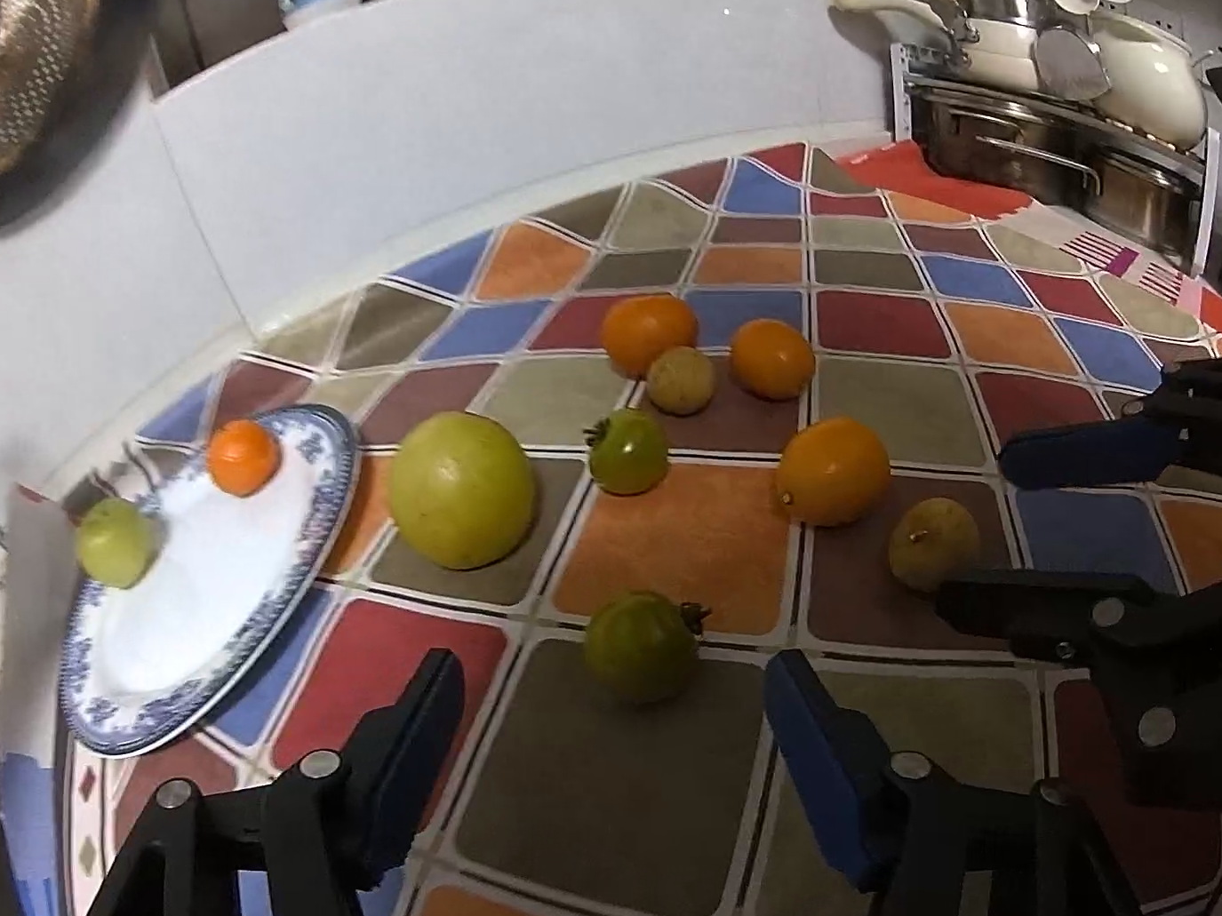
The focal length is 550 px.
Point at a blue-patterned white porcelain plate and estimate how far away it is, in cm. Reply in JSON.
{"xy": [156, 652], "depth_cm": 17.9}
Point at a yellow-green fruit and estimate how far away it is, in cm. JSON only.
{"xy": [937, 536], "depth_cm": 12.8}
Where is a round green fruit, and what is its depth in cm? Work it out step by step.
Position in the image: (641, 641)
Endpoints: (585, 635), (698, 658)
Size in pixels = √((698 - 585)² + (658 - 635)²) = 115 px
Actual size ≈ 2.8 cm
Depth = focal length × actual size / size in pixels = 550 × 2.8 / 115 = 13.4 cm
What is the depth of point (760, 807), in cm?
11.2
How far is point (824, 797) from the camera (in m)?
0.074
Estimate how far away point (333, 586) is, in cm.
18.8
